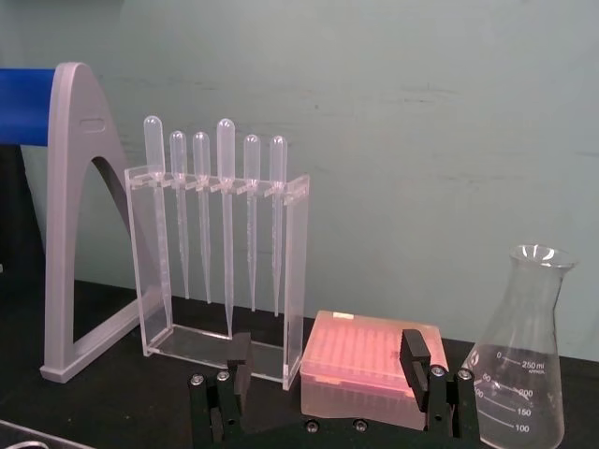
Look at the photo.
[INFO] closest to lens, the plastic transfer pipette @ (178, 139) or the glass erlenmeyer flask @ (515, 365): The glass erlenmeyer flask.
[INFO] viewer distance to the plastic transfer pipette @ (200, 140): 12.1 in.
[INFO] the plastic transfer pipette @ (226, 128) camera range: 11.7 in.
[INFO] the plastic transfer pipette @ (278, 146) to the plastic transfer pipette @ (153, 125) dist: 4.5 in.
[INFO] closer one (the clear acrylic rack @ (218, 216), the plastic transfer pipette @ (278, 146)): The plastic transfer pipette.
